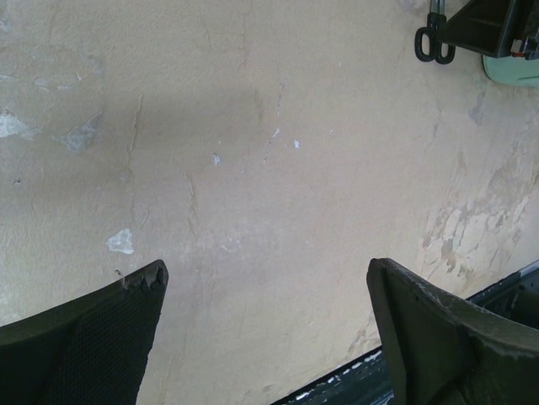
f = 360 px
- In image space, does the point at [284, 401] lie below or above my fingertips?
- Below.
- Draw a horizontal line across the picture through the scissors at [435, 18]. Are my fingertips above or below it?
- Below.
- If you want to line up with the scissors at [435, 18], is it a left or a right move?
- Right.
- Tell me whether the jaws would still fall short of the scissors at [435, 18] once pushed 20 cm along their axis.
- Yes.
